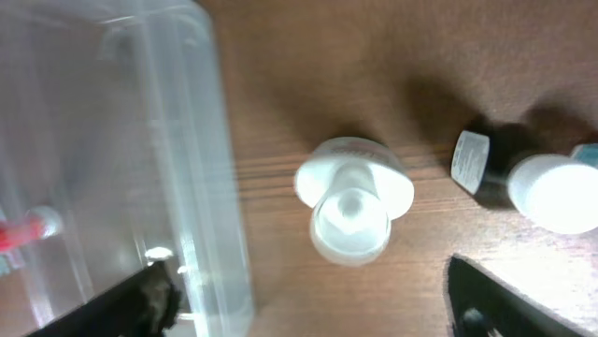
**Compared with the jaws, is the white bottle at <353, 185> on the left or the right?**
right

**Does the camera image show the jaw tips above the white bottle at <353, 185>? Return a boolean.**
false

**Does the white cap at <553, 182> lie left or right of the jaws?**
right

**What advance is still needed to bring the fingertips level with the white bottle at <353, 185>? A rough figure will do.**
4 cm

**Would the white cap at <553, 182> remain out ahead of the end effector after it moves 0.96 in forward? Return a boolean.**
true

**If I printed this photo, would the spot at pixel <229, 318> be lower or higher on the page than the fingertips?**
lower

